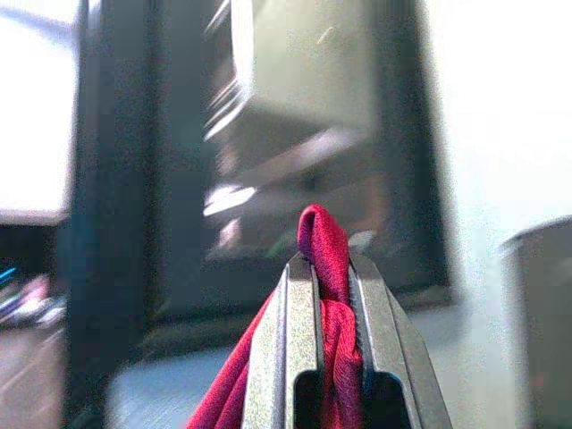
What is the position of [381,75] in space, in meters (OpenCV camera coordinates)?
(0.212, -0.304, 0.805)

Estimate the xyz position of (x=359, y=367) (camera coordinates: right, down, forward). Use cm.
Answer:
(1.4, 3.0, 7.0)

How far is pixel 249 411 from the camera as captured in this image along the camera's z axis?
62 mm

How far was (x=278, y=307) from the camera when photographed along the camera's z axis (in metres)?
0.08

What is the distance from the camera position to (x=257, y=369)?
6.7cm

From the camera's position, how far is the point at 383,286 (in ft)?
0.28

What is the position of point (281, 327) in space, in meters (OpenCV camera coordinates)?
(-0.001, 0.024, 0.074)

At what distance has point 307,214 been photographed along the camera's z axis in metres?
0.10

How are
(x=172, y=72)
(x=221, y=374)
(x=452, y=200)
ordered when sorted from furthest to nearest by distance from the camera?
(x=452, y=200)
(x=172, y=72)
(x=221, y=374)

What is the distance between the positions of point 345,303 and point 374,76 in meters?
0.81

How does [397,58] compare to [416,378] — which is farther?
[397,58]

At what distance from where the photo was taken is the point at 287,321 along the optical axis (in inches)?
2.92

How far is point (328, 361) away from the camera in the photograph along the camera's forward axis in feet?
0.24

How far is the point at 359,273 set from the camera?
88mm

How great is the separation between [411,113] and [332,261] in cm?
79.4

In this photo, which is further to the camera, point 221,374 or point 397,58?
point 397,58

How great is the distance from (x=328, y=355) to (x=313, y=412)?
0.43 inches

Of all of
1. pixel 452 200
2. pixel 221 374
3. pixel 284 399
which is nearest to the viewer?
pixel 284 399

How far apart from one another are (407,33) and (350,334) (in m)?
0.90

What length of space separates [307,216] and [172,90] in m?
0.42

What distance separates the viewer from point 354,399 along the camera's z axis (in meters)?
0.07
